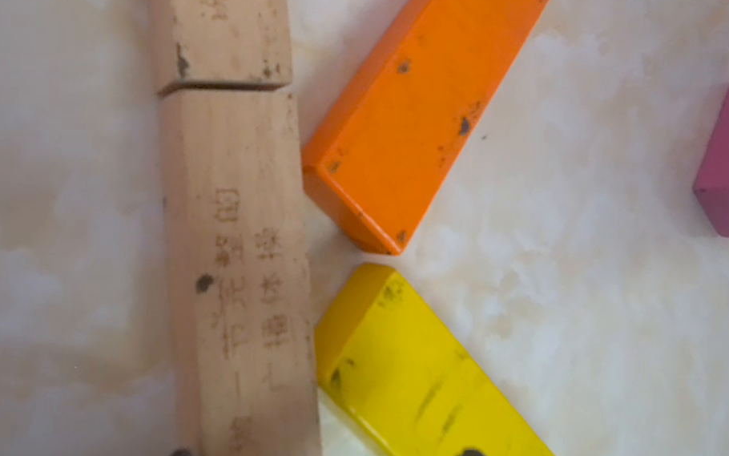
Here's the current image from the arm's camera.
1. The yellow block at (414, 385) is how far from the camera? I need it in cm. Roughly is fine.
Around 12cm
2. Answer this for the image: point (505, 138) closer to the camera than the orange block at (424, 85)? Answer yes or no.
No
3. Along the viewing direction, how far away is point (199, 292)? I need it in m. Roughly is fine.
Around 0.10m
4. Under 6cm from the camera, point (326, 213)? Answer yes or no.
No
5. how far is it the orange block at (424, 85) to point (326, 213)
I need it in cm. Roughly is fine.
Around 4cm
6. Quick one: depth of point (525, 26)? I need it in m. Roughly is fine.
Around 0.15m
